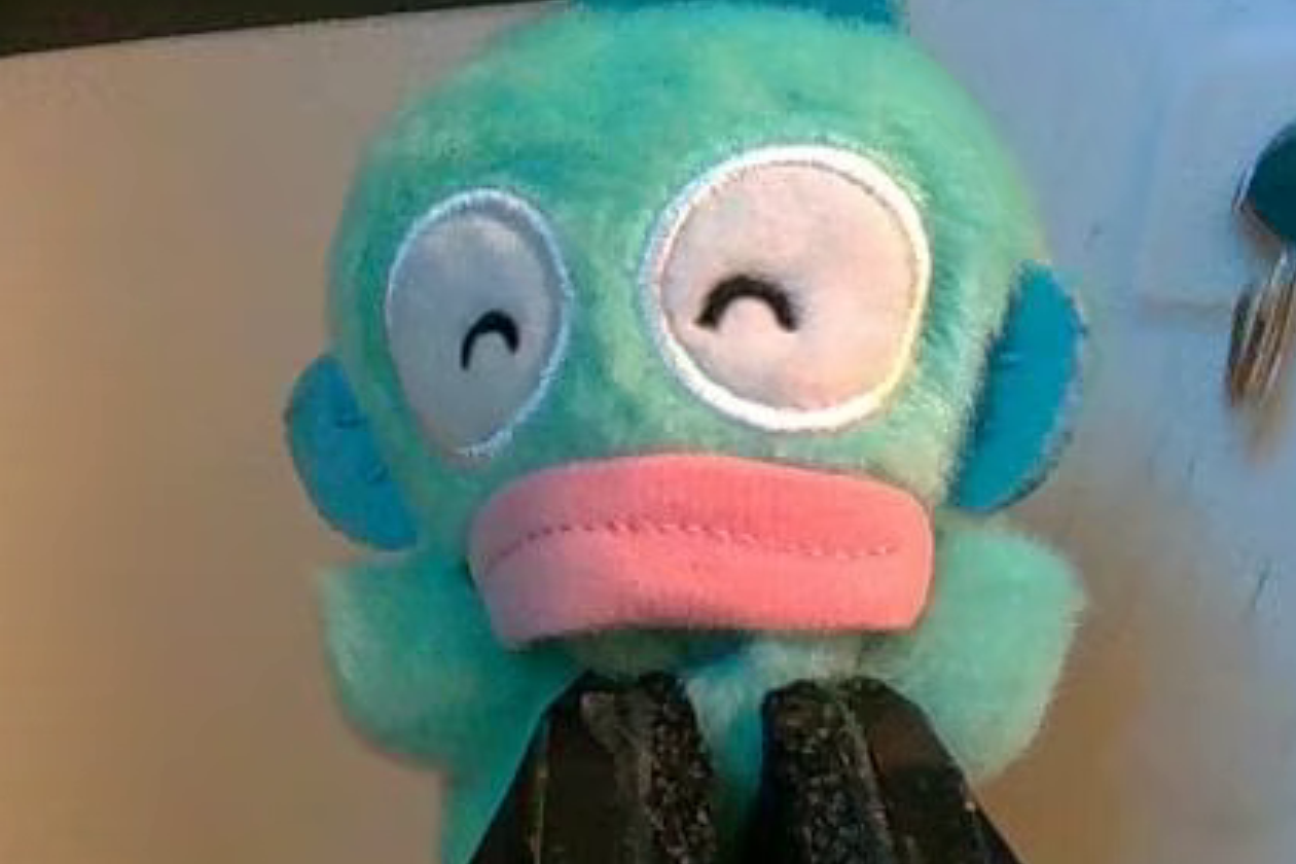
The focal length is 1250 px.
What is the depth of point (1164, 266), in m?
0.180
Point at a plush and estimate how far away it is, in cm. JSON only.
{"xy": [702, 362], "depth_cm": 9.9}
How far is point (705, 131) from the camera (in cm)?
10.2
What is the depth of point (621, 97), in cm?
10.5
